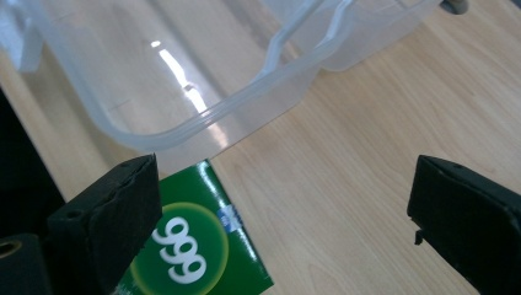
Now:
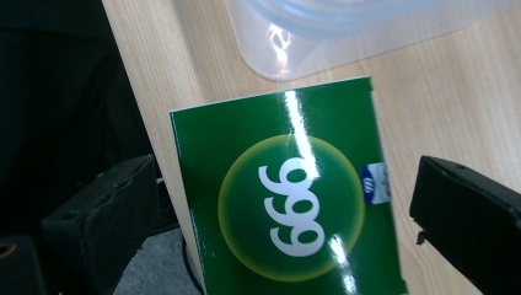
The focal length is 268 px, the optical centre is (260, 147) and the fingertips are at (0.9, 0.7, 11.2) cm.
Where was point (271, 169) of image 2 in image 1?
[160, 229]
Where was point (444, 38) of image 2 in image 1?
[286, 114]
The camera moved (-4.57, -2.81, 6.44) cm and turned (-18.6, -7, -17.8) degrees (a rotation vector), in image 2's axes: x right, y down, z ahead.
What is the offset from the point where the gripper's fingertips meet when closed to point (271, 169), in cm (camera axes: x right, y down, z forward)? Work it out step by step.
In image 1: (160, 229)
Lens distortion: small
With the camera's turn undone = (160, 229) rotated by (18.6, 7, 17.8) degrees = (192, 112)
Shift in x = 192 - 271 = -79 px
Pixels from centre = 192 - 260 = -68 px
Depth = (focal length * move right - pixels from centre * move ahead) / shift = (268 * (-4.57) - (-68) * 6.44) / (-79) = (-1224.76 - (-437.92)) / (-79) = -786.84 / (-79) = 10.0 cm
Right of the camera = (x - centre x) * depth / focal length = (271 - 260) * 10.0 / 268 = 0.4 cm
Down from the camera = (y - centre y) * depth / focal length = (169 - 147) * 10.0 / 268 = 0.8 cm
Offset = (right, down, depth) - fingertips = (0.4, 0.8, 10.0) - (0.9, 0.7, 11.2) = (-0.5, 0.1, -1.2) cm
Between the fingers? yes
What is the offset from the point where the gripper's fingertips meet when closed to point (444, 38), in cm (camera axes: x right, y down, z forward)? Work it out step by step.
In image 1: (286, 114)
Lens distortion: small
With the camera's turn undone = (286, 114) rotated by (18.6, 7, 17.8) degrees = (348, 35)
Shift in x = 348 - 444 = -96 px
Pixels from centre = 348 - 260 = 88 px
Depth = (focal length * move right - pixels from centre * move ahead) / shift = (268 * (-4.57) - 88 * 6.44) / (-96) = (-1224.76 - 566.72) / (-96) = -1791.48 / (-96) = 18.7 cm
Right of the camera = (x - centre x) * depth / focal length = (444 - 260) * 18.7 / 268 = 12.8 cm
Down from the camera = (y - centre y) * depth / focal length = (38 - 147) * 18.7 / 268 = -7.6 cm
Offset = (right, down, depth) - fingertips = (12.8, -7.6, 18.7) - (0.9, 0.7, 11.2) = (11.9, -8.3, 7.5) cm
Between the fingers? no
